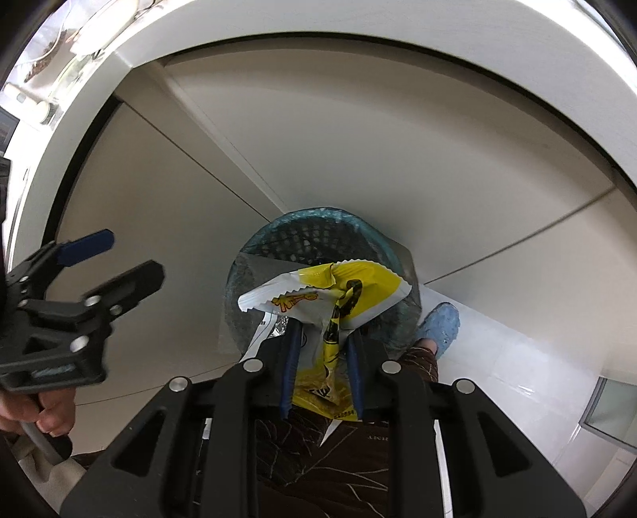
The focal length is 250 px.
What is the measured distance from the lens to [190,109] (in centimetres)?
23.9

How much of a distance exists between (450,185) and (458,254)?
0.543ft

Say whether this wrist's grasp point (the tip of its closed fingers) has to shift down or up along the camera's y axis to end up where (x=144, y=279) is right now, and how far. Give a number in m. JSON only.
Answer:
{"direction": "up", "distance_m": 0.026}

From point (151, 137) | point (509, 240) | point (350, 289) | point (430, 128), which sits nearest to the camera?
point (350, 289)

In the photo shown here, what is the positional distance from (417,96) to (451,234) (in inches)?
7.62

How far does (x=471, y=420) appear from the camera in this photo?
1.81 inches

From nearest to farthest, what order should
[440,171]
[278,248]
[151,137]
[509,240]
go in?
[440,171] < [509,240] < [151,137] < [278,248]

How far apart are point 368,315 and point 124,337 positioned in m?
0.411

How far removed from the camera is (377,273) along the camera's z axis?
0.331 feet

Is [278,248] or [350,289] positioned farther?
[278,248]

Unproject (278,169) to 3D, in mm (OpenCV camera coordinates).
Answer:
(-68, -133, 344)

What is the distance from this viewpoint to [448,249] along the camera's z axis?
0.314 m

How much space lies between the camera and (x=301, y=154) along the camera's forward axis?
0.259 m

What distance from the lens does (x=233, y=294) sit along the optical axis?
0.373 m

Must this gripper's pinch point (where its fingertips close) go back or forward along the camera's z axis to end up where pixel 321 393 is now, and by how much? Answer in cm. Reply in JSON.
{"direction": "back", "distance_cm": 3.0}

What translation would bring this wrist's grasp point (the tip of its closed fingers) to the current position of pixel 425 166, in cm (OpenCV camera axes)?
(7.8, -10.9, 4.2)

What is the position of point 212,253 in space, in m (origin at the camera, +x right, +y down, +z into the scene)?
(-0.222, -0.012, 0.451)

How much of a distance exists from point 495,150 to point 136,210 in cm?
38.1

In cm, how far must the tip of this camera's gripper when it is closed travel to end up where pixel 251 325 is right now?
27.3

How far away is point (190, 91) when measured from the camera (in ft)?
0.628

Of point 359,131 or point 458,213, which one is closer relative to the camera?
point 359,131

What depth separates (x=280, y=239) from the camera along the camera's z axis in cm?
40.7

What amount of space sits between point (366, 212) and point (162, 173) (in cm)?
29.5

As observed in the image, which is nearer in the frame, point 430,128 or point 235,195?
point 430,128

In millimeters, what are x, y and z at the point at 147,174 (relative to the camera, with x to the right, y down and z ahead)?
(-231, -111, 245)

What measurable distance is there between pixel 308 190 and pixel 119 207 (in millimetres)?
279

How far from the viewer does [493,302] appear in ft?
1.437
